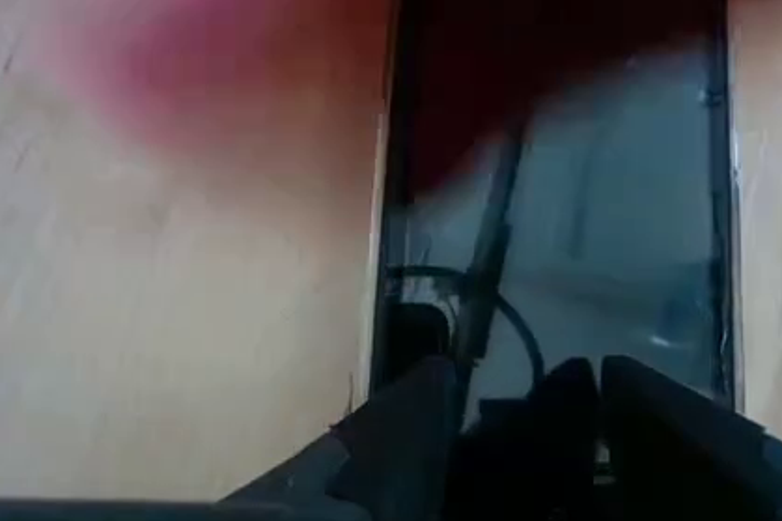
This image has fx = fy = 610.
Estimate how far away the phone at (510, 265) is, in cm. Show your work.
Real size ~ 7.0 cm
Endpoints: (379, 265), (734, 265)
Apparent size = 734 - 379 = 355 px
Distance from the camera = focal length * real size / apparent size = 610 * 7.0 / 355 = 12.0 cm
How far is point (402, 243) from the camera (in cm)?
11.8
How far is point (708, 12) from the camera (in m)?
0.132
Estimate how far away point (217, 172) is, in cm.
12.7
